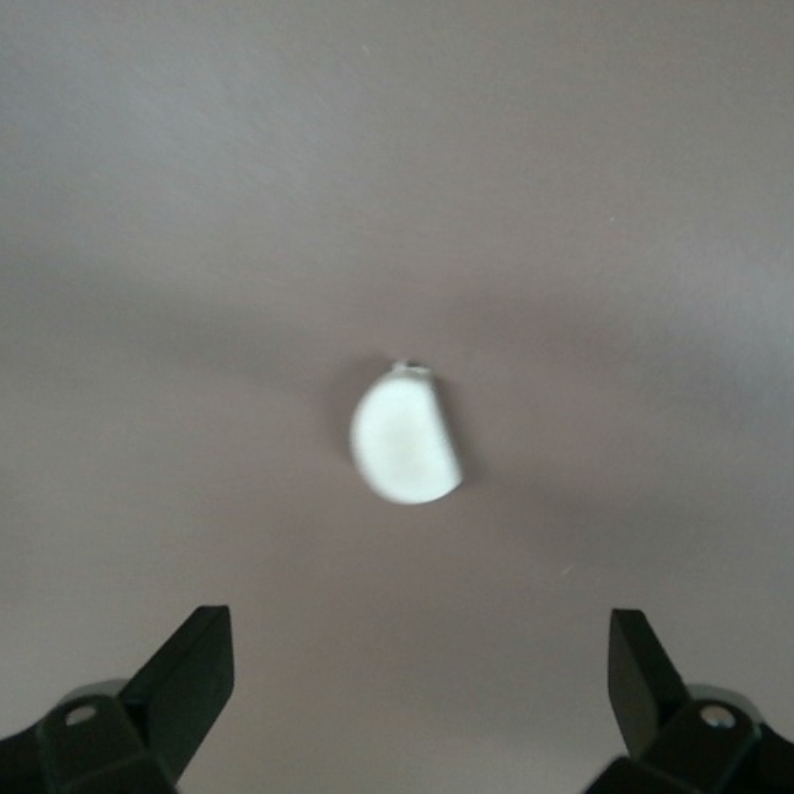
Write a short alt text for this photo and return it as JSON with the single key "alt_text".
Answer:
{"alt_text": "A small white object, rounded with one straight edge, on a plain grey-brown surface between two black gripper fingers."}
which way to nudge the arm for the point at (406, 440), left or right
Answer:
left
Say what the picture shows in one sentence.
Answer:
A white object with a curved side and a straight side lies on a smooth, dull grey-brown surface, with two black gripper fingers at the bottom corners of the view.
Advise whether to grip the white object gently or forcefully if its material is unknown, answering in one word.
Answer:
Gently
